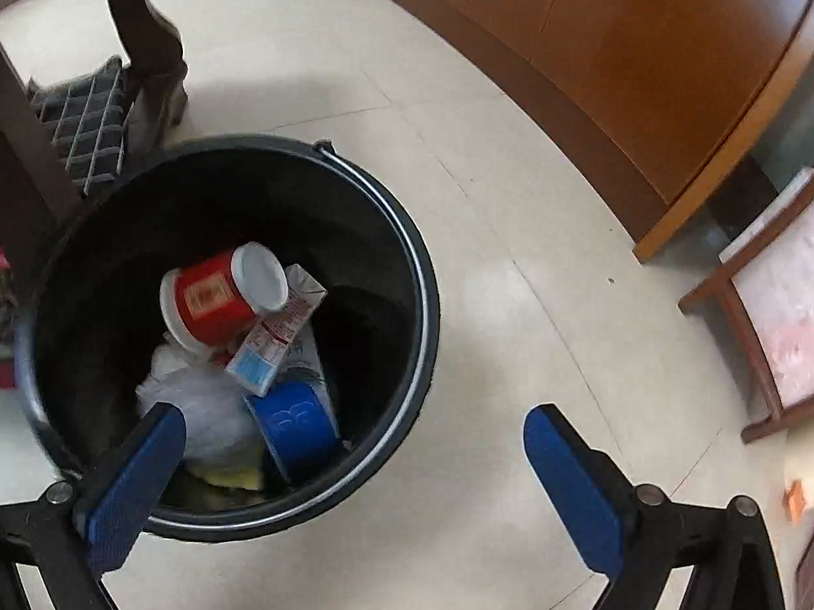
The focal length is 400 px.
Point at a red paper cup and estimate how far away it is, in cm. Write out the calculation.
Position in the image: (210, 301)
Edges: (210, 258), (237, 333)
Size in pixels = √((237 - 210)² + (333 - 258)²) = 80 px
Real size ≈ 5.7 cm
Depth = focal length × real size / size in pixels = 400 × 5.7 / 80 = 28.5 cm
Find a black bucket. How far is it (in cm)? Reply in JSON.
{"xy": [89, 333], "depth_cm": 23.7}
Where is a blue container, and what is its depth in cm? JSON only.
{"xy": [293, 422], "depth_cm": 28.7}
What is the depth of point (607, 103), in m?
0.52
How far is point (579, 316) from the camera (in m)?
0.49
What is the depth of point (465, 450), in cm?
39.5
